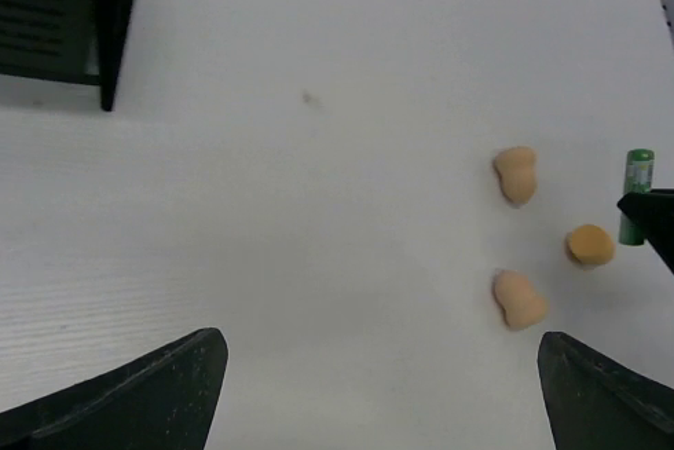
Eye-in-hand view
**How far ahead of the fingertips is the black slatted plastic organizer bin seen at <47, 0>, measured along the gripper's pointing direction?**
Around 18.9 centimeters.

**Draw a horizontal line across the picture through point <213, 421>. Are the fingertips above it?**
Yes.

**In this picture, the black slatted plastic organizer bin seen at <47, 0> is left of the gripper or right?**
Left.

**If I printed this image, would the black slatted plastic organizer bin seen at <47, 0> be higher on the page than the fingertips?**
Yes.

